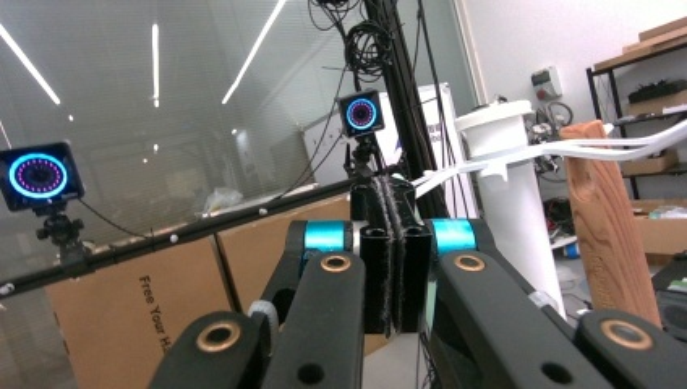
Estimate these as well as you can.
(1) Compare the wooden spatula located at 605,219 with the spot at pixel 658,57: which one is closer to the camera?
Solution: the wooden spatula located at 605,219
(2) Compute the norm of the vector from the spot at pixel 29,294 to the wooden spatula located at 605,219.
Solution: 8.7 feet
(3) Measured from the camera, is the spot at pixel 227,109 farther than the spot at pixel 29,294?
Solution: yes
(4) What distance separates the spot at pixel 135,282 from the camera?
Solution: 4.8 feet
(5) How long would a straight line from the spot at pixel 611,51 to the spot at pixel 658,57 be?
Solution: 0.9 feet
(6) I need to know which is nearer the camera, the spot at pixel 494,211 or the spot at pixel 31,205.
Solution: the spot at pixel 494,211
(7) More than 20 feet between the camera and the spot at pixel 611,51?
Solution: no
